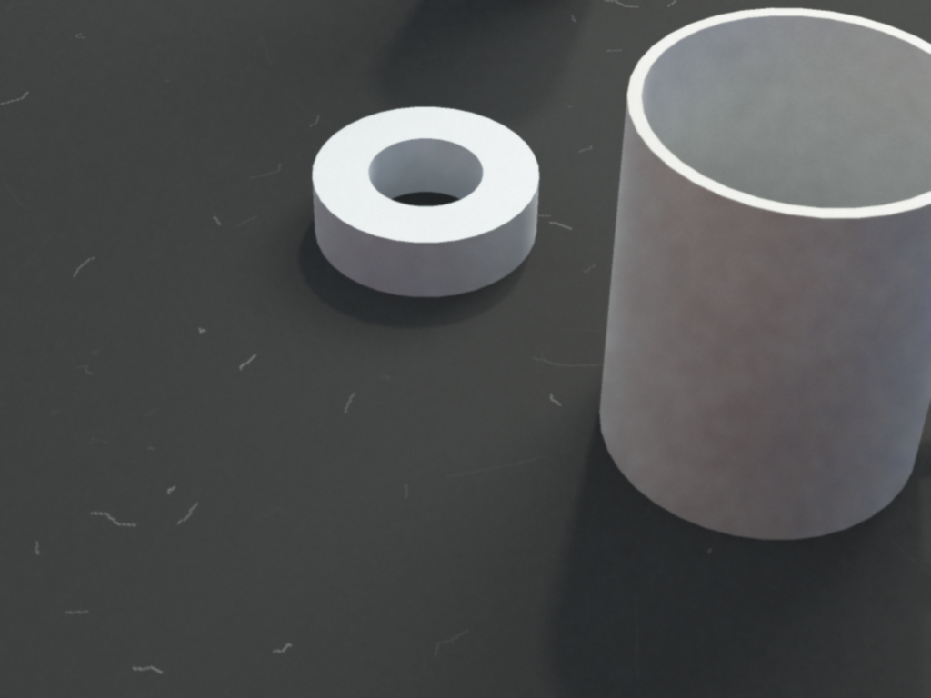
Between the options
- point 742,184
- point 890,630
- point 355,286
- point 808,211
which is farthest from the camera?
point 355,286

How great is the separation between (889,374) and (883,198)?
0.197ft

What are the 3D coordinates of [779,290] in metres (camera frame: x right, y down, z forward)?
(0.066, -0.012, 0.385)

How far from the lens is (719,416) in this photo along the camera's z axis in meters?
0.414

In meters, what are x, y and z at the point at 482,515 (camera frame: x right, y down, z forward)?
(0.004, 0.040, 0.440)

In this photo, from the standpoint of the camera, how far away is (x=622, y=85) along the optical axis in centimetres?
57.7

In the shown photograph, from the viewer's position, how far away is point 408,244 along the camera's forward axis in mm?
487

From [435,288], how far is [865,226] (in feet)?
0.503

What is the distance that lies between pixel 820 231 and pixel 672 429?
71mm

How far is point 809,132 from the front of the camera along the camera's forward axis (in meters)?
0.449

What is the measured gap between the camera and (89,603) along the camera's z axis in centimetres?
41.8

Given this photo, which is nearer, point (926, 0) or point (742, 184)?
point (742, 184)

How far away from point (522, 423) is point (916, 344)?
10.5 cm

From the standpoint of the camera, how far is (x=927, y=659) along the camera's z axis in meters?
0.409

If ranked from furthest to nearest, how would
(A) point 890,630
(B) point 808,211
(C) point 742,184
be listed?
(C) point 742,184 → (A) point 890,630 → (B) point 808,211

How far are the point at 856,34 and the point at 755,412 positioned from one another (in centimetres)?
9.3

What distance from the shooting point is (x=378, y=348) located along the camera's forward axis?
0.484 m

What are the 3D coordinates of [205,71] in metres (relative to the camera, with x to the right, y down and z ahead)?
(-0.082, -0.088, 0.580)

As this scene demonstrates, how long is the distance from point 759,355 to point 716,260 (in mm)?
25

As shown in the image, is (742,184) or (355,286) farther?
(355,286)

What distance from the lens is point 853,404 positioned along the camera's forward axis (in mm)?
408

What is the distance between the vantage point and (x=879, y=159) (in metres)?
0.443
